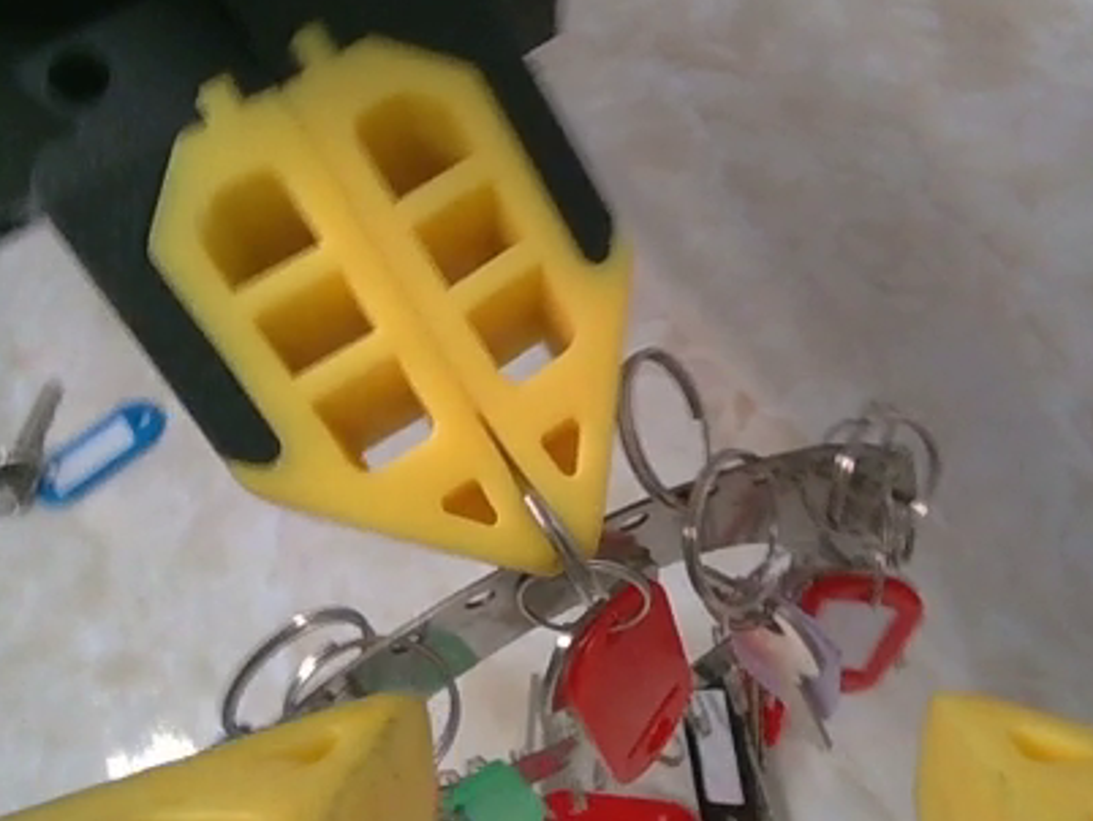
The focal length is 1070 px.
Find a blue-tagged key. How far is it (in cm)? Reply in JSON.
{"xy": [131, 428], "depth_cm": 37.7}
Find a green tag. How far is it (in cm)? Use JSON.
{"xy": [493, 814], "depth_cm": 16.0}
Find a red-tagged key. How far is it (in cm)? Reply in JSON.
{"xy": [868, 615], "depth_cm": 17.4}
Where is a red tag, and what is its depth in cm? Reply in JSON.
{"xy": [626, 686], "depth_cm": 15.4}
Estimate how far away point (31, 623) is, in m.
0.34
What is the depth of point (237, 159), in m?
0.11
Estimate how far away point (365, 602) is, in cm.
33.6
